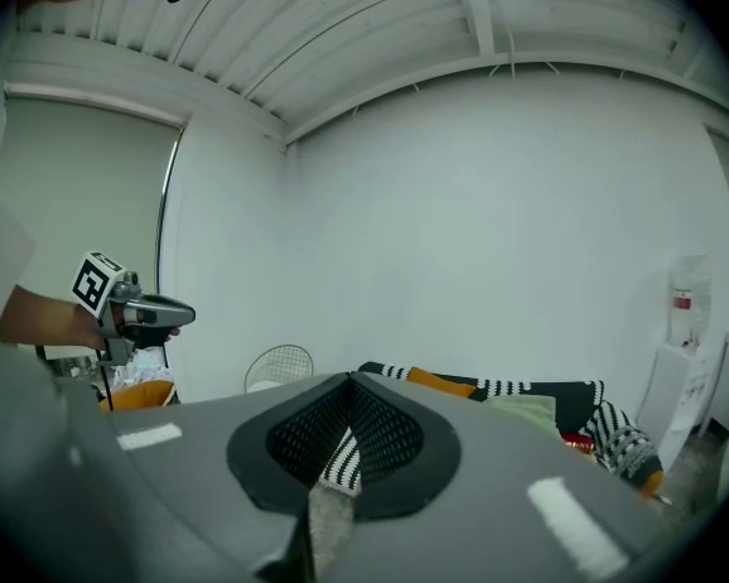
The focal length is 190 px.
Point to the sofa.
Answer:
[574,405]

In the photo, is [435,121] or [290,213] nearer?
[435,121]

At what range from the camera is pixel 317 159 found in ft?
5.836

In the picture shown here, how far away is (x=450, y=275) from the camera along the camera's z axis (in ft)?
4.314

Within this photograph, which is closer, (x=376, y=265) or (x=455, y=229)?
(x=455, y=229)

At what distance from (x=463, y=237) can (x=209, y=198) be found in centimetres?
209.7

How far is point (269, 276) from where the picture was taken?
5.995 feet

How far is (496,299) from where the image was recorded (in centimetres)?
117.9

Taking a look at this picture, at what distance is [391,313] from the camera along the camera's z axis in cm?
152.9

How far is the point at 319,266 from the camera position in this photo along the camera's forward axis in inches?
71.67

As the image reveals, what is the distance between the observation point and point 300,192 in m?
1.892

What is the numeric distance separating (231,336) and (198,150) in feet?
5.638

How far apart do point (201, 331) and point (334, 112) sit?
2390 millimetres

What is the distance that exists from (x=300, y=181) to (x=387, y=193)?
1091 millimetres

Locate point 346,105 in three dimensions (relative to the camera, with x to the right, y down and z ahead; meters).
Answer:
(-0.151, -1.789, 1.366)

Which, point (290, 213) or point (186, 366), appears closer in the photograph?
point (186, 366)

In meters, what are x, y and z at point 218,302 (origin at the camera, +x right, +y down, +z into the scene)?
(-1.253, 0.104, 1.388)

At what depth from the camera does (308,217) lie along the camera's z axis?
6.089 feet
